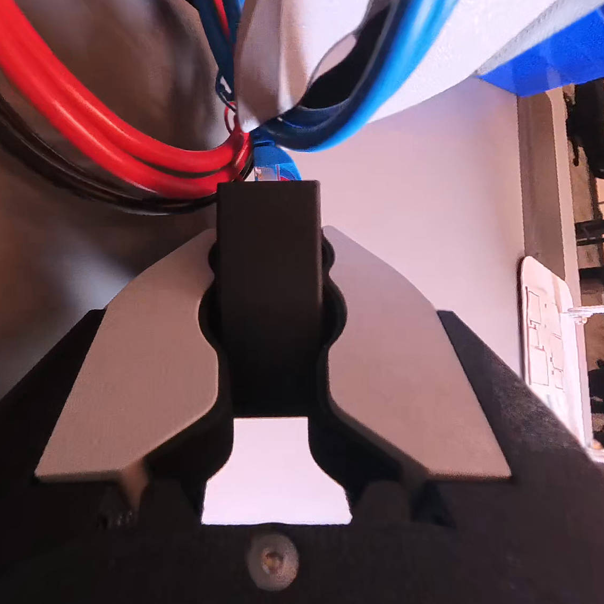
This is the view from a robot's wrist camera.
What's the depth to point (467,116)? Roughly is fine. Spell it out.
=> Three hundred sixty-eight millimetres
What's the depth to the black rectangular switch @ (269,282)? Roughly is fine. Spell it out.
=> Ninety-four millimetres
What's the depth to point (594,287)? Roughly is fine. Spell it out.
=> One thousand eight hundred forty-one millimetres
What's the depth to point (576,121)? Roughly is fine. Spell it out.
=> Two thousand two hundred four millimetres
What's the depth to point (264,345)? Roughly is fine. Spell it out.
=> Ninety-four millimetres
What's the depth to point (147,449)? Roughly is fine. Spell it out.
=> Sixty-seven millimetres
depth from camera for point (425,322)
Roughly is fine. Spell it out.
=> Ninety-three millimetres
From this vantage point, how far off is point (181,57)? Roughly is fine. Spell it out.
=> One hundred sixty-one millimetres
